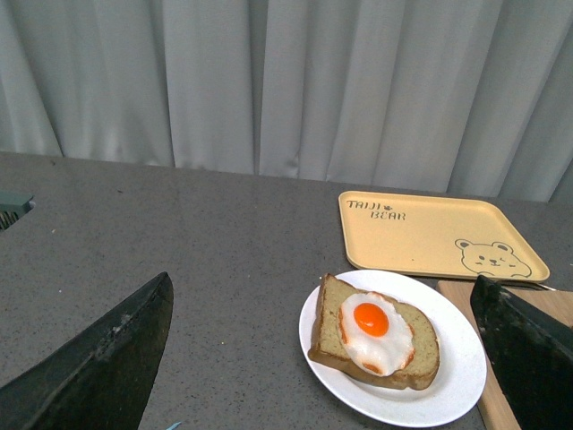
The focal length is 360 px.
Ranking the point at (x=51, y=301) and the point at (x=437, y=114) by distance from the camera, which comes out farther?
point at (x=437, y=114)
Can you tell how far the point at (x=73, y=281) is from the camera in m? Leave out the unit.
0.474
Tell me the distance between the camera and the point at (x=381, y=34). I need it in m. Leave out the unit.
0.583
